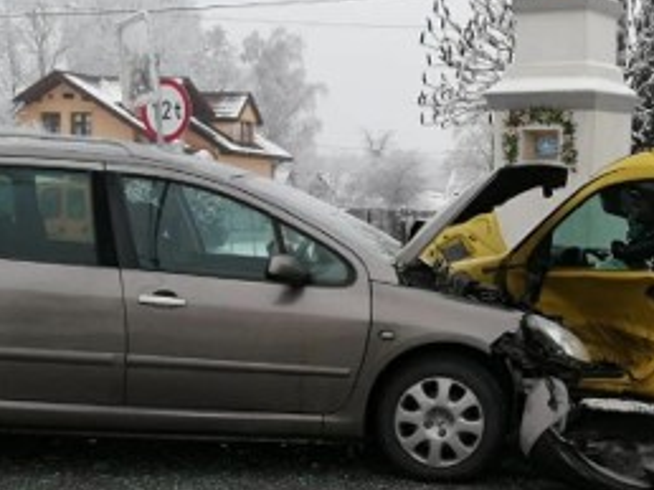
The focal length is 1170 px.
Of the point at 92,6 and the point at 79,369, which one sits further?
the point at 92,6

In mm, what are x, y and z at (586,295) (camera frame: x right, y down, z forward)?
(1551, 298, 6850)

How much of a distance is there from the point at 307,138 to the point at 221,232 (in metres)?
76.0

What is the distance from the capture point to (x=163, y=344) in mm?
5902

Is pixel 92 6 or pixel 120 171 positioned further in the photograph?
pixel 92 6

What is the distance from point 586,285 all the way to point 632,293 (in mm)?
325

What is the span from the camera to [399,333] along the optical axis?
5799 millimetres

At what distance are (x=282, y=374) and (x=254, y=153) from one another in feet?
185

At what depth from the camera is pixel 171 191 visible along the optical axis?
6135mm

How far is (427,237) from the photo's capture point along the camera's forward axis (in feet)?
22.2

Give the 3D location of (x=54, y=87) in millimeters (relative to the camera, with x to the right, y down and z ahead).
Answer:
(-12428, -7190, 57377)

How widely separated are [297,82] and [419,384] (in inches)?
3036

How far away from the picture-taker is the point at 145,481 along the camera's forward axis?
19.5 feet

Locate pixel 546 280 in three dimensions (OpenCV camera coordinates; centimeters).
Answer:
(133, 21, 702)

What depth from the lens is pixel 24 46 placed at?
234 ft

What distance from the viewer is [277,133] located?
80.7 m

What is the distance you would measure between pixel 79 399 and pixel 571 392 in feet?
8.37

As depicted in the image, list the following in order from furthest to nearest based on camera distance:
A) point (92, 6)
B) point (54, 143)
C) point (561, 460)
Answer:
1. point (92, 6)
2. point (54, 143)
3. point (561, 460)

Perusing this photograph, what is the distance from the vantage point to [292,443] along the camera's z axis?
645cm

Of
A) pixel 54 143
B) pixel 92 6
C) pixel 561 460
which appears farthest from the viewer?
pixel 92 6

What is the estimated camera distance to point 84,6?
7308cm

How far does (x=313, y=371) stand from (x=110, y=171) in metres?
1.45
